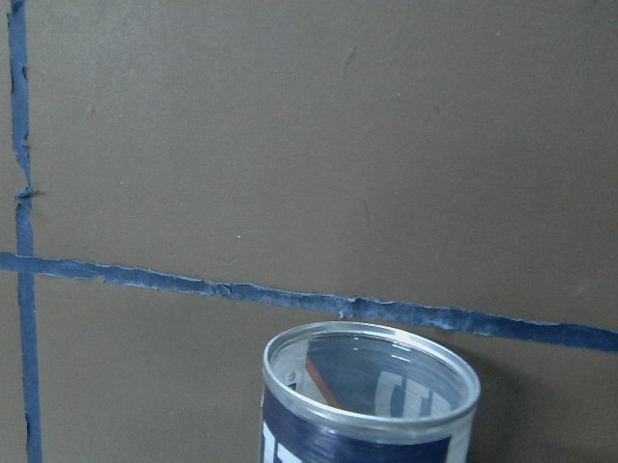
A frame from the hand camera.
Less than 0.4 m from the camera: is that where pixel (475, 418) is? yes
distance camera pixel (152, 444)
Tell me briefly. 0.233 m or so.
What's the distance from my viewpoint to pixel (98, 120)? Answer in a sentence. Its depth is about 0.214 m.
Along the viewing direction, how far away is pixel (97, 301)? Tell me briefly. About 0.228 m.
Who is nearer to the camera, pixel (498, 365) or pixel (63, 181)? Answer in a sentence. That would be pixel (498, 365).
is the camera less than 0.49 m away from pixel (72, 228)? yes
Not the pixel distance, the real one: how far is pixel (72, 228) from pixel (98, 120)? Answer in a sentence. My estimate is 0.056 m.
